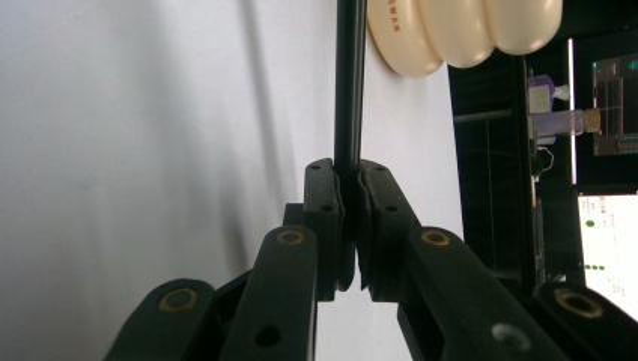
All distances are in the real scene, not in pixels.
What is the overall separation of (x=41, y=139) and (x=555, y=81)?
1609 mm

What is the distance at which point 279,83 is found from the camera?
5.22 inches

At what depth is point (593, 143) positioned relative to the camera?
4.252 ft

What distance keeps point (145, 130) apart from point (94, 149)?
1.4cm

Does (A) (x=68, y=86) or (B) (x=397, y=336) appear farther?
(B) (x=397, y=336)

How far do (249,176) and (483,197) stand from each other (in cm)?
161.8

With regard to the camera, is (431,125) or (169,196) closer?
(169,196)

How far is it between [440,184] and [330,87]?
0.681 feet

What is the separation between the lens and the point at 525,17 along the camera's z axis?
0.17 meters

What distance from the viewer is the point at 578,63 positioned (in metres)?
1.29

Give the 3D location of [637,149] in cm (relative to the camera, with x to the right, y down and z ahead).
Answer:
(120.2, -11.5, 122.8)

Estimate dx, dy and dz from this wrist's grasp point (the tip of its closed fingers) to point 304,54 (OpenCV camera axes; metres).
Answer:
(-0.015, -0.063, 0.035)

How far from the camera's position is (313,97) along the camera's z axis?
152mm

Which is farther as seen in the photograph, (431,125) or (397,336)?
(431,125)

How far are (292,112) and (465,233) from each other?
5.368 feet

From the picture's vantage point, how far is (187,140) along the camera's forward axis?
0.320 feet

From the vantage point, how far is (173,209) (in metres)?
0.09

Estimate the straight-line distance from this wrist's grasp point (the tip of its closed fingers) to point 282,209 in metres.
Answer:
0.03

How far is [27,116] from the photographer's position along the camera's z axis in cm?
6.7

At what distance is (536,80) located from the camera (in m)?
1.06

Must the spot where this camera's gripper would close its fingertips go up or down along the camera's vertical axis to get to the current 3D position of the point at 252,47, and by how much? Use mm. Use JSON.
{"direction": "up", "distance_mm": 56}

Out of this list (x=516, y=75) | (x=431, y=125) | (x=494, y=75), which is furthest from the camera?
(x=494, y=75)

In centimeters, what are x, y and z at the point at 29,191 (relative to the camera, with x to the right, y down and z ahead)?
(-6.0, 0.2, 6.7)

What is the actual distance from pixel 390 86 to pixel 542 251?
1.27 m

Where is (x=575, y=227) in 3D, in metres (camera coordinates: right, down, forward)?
(1.053, 0.196, 1.331)

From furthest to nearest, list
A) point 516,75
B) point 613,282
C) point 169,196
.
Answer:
point 613,282 → point 516,75 → point 169,196

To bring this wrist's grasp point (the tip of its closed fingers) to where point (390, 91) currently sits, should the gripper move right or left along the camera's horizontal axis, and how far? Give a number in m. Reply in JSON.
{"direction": "right", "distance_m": 0.041}
